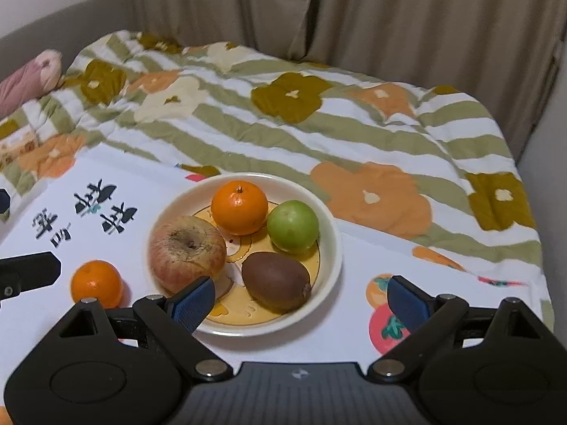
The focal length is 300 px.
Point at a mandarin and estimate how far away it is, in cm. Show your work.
Pixel: (238, 207)
Edge pixels: (212, 199), (266, 216)
Span in pixels = sqrt((266 - 212)^2 + (216 - 199)^2) = 57 px
Real span ≈ 6.0 cm
Distance from the camera = focal length * real span / span in pixels = 300 * 6.0 / 57 = 31.6 cm
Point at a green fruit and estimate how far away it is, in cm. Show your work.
Pixel: (293, 223)
Edge pixels: (281, 203), (305, 251)
Span in pixels = sqrt((305 - 281)^2 + (251 - 203)^2) = 54 px
Real span ≈ 5.3 cm
Distance from the camera = focal length * real span / span in pixels = 300 * 5.3 / 54 = 29.4 cm
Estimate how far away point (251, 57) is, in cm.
110.3
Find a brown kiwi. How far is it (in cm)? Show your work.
Pixel: (275, 280)
Edge pixels: (241, 270), (310, 293)
Span in pixels = sqrt((310 - 241)^2 + (293 - 270)^2) = 73 px
Real span ≈ 6.6 cm
Distance from the camera = focal length * real span / span in pixels = 300 * 6.6 / 73 = 27.1 cm
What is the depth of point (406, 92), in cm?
103.5
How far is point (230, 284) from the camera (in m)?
0.286
